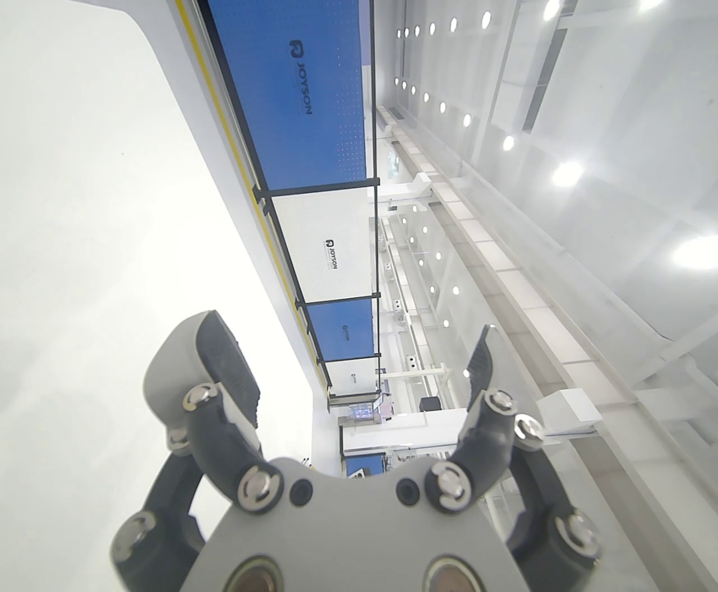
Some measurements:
the point at 265,213 depth estimate: 2.3 m.
the point at 344,130 depth estimate: 2.0 m.
camera range to the point at 359,303: 3.1 m.
the point at 289,399 depth from viewpoint: 0.7 m.
less depth (the point at 219,287 vs the point at 354,269): The point at 219,287.
sensor-to-point at 305,268 distance: 2.7 m.
